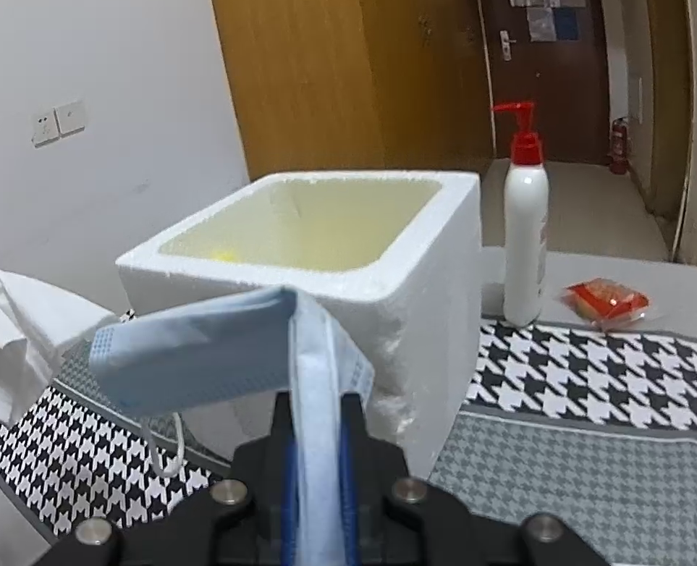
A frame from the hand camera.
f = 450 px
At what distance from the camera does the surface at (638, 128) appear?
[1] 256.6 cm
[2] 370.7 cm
1
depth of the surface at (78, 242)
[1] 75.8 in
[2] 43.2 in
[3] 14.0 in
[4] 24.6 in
2
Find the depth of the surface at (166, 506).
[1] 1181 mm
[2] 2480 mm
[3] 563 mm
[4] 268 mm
4
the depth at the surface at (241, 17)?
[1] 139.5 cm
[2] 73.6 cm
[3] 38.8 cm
1
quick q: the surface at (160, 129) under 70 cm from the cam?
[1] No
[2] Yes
1
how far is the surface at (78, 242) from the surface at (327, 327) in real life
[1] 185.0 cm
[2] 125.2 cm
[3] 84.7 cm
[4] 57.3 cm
2
